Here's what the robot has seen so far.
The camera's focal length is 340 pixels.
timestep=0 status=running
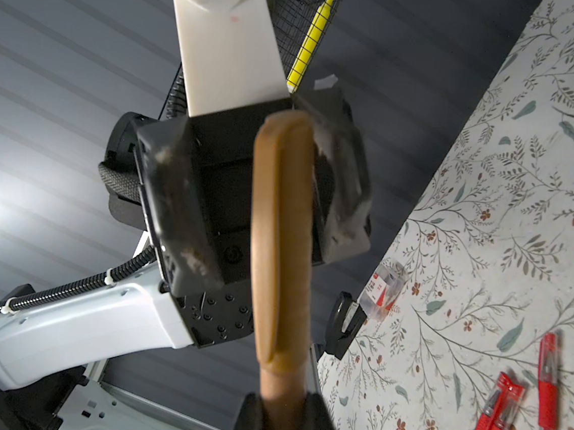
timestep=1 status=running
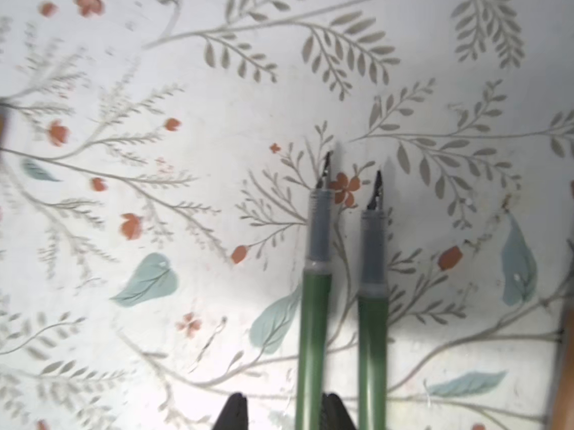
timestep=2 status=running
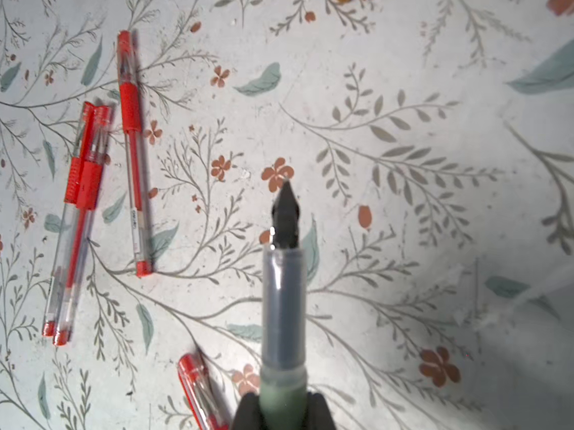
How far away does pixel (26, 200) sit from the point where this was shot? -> 262 mm
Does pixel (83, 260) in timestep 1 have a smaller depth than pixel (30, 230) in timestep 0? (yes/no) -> yes
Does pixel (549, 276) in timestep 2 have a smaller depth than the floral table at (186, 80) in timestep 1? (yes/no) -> yes
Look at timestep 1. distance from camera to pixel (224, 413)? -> 84 mm
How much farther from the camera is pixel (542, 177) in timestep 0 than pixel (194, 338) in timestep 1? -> 193 mm
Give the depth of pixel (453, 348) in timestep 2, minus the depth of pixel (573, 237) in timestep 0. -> -158 mm
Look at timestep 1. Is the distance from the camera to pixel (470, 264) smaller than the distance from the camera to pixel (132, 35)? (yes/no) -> yes
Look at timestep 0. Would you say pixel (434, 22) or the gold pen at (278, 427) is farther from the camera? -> pixel (434, 22)
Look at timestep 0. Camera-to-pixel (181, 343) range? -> 246 mm
